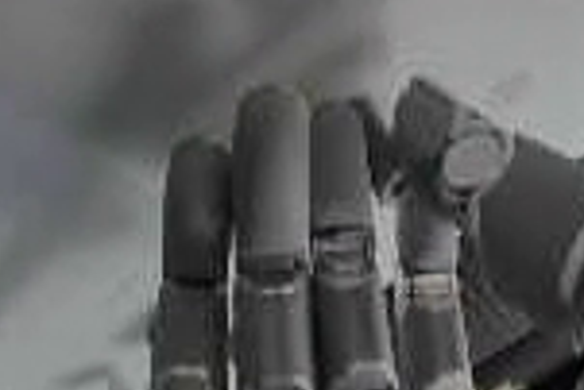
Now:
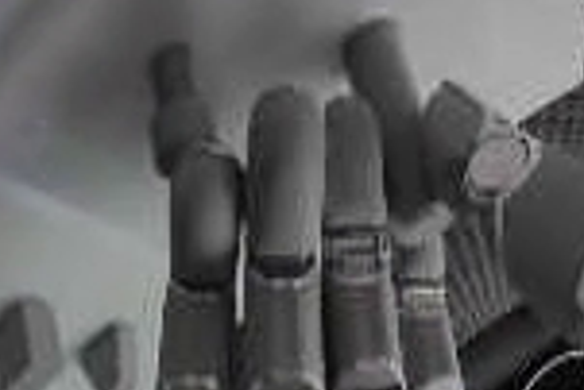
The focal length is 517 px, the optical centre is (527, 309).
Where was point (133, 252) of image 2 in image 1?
hidden
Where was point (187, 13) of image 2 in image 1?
[371, 69]
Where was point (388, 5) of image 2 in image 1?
[521, 58]
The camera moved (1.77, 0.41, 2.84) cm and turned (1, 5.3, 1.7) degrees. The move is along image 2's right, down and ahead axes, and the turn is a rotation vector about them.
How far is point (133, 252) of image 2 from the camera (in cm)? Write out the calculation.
Same point in image 1: hidden, so can't triangulate
Estimated depth ≈ 12.5 cm
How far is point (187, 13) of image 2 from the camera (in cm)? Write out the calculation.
Same point in image 1: (371, 69)
Lens distortion: too large to triangulate
Estimated depth ≈ 8.1 cm
